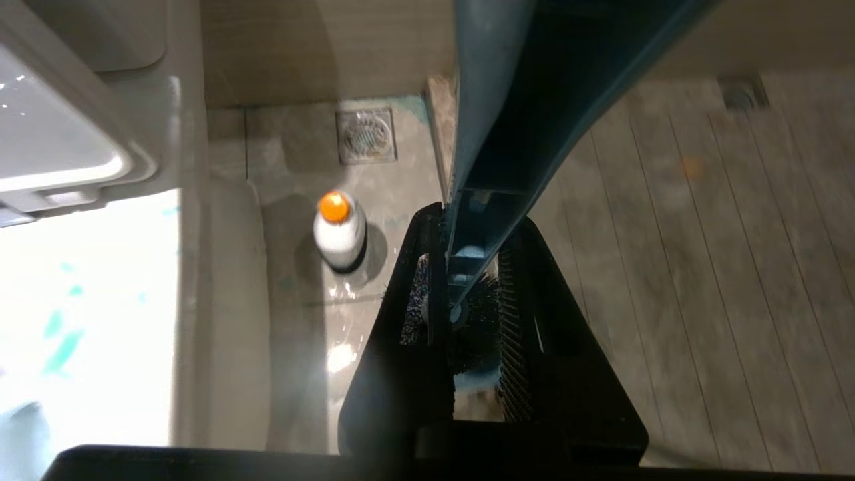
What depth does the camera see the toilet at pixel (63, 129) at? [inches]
Around 8.6 inches
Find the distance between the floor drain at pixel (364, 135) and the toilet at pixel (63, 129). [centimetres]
Around 53.9 centimetres
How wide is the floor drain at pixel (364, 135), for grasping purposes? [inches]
Around 3.8 inches
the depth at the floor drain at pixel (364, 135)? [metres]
Around 0.739 metres
